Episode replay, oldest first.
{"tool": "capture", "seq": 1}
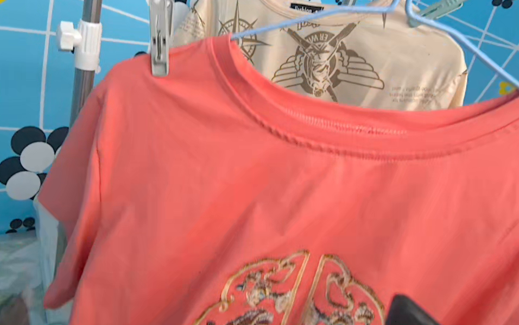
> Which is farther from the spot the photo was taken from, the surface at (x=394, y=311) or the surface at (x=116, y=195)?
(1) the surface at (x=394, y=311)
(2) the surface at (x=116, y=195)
(2) the surface at (x=116, y=195)
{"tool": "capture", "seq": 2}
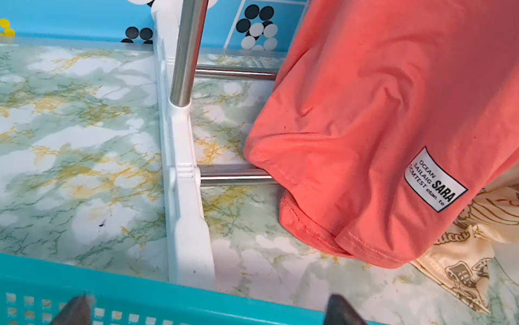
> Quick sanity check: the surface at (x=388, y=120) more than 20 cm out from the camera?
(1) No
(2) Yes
(2) Yes
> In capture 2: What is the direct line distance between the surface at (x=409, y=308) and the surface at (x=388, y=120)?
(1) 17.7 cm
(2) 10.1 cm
(1) 17.7 cm
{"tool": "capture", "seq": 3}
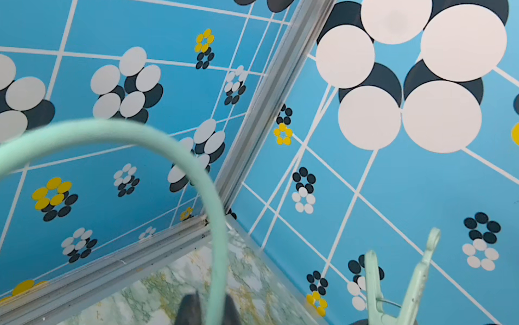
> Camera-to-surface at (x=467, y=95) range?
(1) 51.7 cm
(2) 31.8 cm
(1) 51.7 cm
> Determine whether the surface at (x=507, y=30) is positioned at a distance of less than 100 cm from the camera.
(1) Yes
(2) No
(1) Yes
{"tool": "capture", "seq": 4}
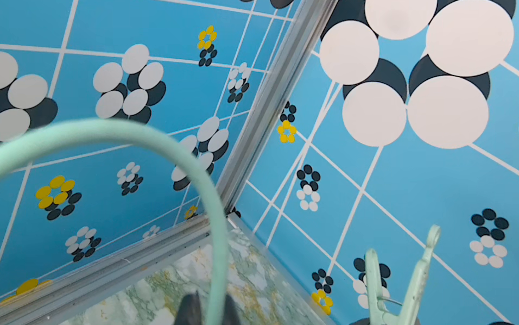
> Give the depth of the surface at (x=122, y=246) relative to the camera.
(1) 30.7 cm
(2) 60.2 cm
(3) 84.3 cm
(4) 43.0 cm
(2) 60.2 cm
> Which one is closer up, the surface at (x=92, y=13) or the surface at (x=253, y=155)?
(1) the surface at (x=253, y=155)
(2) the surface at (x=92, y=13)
(2) the surface at (x=92, y=13)
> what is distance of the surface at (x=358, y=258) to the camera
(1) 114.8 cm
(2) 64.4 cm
(2) 64.4 cm
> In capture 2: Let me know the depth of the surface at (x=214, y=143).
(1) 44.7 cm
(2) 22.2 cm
(1) 44.7 cm
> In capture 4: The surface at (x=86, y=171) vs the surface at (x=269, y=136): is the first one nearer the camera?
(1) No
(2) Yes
(2) Yes
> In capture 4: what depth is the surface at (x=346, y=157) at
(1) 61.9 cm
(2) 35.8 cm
(1) 61.9 cm
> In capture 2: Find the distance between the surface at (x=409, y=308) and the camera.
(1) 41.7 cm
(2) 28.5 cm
(1) 41.7 cm
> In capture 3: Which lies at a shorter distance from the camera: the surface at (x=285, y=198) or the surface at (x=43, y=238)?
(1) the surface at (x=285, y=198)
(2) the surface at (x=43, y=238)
(2) the surface at (x=43, y=238)
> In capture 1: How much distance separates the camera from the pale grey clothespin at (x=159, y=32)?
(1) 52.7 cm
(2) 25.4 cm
(2) 25.4 cm
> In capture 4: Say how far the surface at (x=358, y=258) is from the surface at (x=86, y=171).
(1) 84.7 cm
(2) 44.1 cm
(2) 44.1 cm
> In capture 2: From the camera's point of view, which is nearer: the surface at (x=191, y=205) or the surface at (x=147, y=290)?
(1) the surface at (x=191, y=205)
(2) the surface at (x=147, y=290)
(2) the surface at (x=147, y=290)
